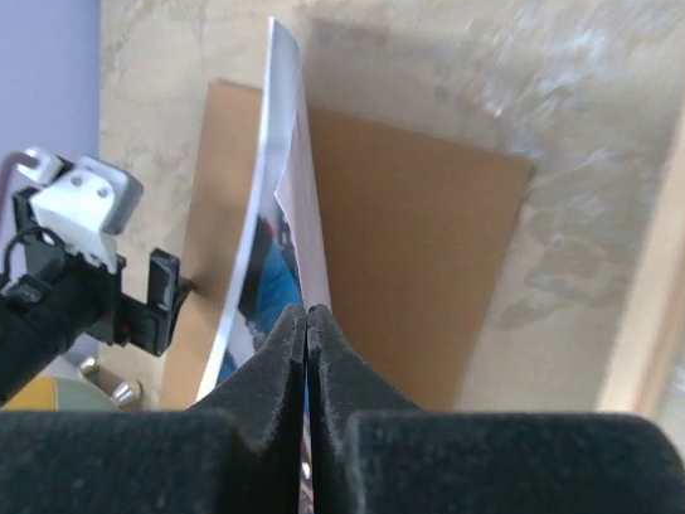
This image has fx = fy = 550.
Query: Is the distance from the camera to the spot at (x=30, y=117) greater than the distance to the spot at (x=185, y=124)?
(A) No (B) Yes
Result: (B) Yes
Query: Is the distance from the camera to the spot at (x=168, y=392) greater than the distance to the spot at (x=607, y=48)?
(A) Yes (B) No
Result: (A) Yes
Query: Is the distance from the camera to the spot at (x=68, y=125) greater than the distance to the spot at (x=572, y=246)?
(A) Yes (B) No
Result: (A) Yes
Query: What distance separates the spot at (x=185, y=124) from the spot at (x=593, y=15)?
(A) 0.12 m (B) 0.37 m (C) 0.21 m (D) 0.07 m
Result: (B) 0.37 m
Query: What distance is the spot at (x=593, y=15) from the camera at?
(A) 0.27 m (B) 0.43 m
Result: (A) 0.27 m
Query: Taking depth into account, what's the distance between the spot at (x=30, y=117) and the spot at (x=572, y=246)?
(A) 0.62 m (B) 2.45 m (C) 1.23 m
Result: (A) 0.62 m
Query: So how far is the spot at (x=168, y=392) from the spot at (x=68, y=125)?
(A) 0.36 m (B) 0.76 m (C) 1.58 m
Result: (A) 0.36 m
